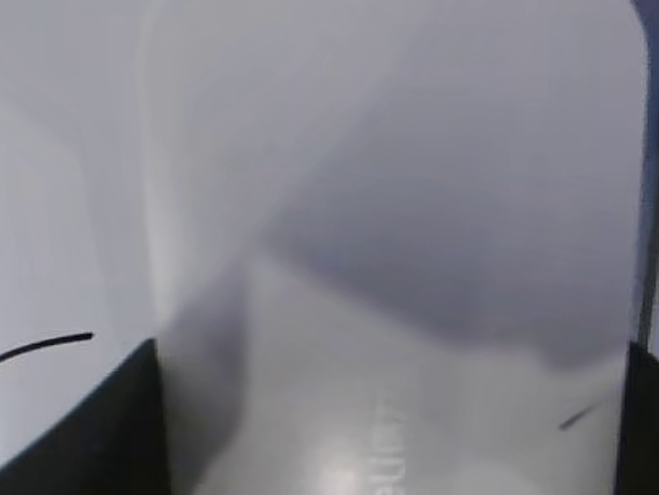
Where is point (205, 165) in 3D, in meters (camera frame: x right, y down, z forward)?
(-0.015, -0.010, 0.097)

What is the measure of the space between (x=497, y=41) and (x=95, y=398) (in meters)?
0.063

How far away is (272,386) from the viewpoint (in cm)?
10.4

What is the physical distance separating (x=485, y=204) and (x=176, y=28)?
42mm

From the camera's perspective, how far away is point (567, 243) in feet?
0.314

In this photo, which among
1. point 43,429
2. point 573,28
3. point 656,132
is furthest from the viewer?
point 43,429

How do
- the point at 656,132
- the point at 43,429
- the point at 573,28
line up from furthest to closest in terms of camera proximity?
the point at 43,429 → the point at 656,132 → the point at 573,28

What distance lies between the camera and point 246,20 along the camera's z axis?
0.092 metres

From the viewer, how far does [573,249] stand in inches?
3.77

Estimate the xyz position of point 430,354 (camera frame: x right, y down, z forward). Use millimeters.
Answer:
(13, 14, 101)

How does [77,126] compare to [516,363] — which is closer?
[516,363]

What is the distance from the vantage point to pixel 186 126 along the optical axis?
0.096 m

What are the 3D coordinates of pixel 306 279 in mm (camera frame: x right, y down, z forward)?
(-3, 4, 99)

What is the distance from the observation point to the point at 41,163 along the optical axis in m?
0.171

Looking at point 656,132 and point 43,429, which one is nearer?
point 656,132

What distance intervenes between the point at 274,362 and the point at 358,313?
1.3 centimetres

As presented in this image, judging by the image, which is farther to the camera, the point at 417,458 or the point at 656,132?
the point at 656,132

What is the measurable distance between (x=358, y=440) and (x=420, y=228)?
29 mm

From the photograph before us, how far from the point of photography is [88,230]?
0.575 feet

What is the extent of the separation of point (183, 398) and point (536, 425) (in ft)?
0.150

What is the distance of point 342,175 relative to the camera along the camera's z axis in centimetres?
9.6

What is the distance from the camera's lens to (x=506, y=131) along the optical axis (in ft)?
0.304

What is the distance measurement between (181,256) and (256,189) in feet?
0.042
